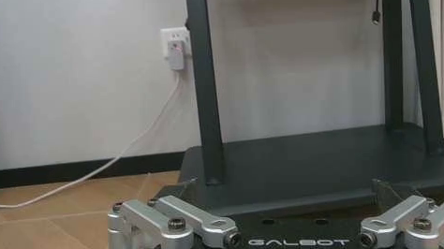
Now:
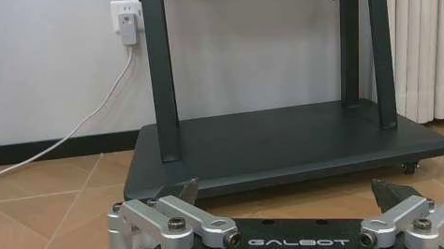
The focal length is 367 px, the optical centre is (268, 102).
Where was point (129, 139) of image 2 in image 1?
[175, 161]
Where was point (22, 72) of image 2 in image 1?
[80, 96]
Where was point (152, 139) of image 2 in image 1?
[197, 160]
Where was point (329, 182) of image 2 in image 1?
[373, 209]
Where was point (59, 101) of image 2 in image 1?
[112, 123]
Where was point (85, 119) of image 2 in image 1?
[135, 140]
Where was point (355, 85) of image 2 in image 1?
[399, 109]
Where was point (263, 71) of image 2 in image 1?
[305, 95]
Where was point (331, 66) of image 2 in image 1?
[374, 90]
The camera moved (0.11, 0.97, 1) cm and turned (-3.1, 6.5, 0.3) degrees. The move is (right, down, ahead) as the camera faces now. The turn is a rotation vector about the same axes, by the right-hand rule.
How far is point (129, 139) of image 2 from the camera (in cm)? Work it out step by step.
Match in image 1: (175, 161)
Lens distortion: small
Without the rotation = (175, 161) rotated by (3.1, -6.5, -0.3) degrees = (130, 143)
Parallax in y = 143 - 139 = 4 px, too small to triangulate
Depth ~ 109.2 cm
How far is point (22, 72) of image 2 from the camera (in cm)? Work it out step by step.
Match in image 1: (80, 96)
Lens distortion: small
Without the rotation = (80, 96) rotated by (3.1, -6.5, -0.3) degrees = (23, 76)
Parallax in y = 76 - 72 = 4 px, too small to triangulate
Depth ~ 99.6 cm
